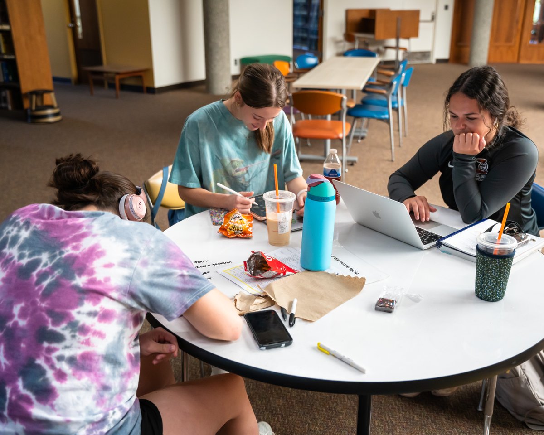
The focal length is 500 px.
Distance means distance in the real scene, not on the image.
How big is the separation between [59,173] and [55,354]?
465 mm

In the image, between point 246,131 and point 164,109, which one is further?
point 164,109

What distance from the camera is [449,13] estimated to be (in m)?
11.3

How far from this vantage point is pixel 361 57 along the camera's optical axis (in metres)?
6.55

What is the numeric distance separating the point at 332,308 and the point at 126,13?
8253mm

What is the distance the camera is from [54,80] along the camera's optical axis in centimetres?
980

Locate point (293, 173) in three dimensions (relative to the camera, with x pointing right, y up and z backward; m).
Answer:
(0.09, 0.19, -2.10)

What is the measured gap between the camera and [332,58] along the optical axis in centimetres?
650

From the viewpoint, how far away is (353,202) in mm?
1618

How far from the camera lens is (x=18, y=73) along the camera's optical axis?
22.3 feet

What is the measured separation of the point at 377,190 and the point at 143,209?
126 inches

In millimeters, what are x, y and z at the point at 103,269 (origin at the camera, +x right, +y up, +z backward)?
(-312, -97, -922)

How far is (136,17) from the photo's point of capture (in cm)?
807

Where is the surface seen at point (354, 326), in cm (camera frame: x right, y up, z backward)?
(19, -25, -113)

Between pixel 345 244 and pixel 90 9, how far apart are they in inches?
341

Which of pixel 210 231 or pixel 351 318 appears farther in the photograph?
pixel 210 231

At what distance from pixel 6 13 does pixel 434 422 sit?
721 centimetres

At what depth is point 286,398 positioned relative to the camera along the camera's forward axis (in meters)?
1.94

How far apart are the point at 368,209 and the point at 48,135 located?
5.44 meters

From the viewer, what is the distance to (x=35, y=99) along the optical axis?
22.0 ft

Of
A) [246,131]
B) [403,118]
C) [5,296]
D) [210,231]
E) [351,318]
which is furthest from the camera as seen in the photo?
[403,118]

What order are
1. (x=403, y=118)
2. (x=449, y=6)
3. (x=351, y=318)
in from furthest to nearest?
(x=449, y=6), (x=403, y=118), (x=351, y=318)
